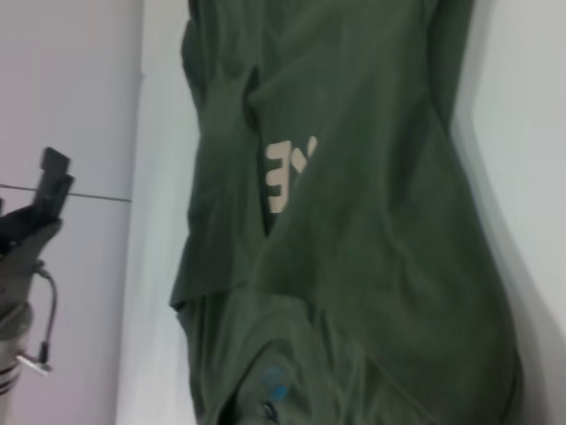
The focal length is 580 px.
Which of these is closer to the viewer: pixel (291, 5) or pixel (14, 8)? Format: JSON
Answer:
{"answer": "pixel (291, 5)"}
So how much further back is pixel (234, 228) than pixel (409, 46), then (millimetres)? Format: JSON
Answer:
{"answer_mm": 190}
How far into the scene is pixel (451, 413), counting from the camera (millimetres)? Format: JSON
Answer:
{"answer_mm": 249}
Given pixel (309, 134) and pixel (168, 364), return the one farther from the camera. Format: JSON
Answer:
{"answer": "pixel (168, 364)"}
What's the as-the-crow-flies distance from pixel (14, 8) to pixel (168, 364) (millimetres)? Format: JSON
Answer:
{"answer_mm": 665}
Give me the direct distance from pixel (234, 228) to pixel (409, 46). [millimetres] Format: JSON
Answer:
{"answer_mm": 240}
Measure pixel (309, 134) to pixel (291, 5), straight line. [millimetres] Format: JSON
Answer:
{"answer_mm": 119}
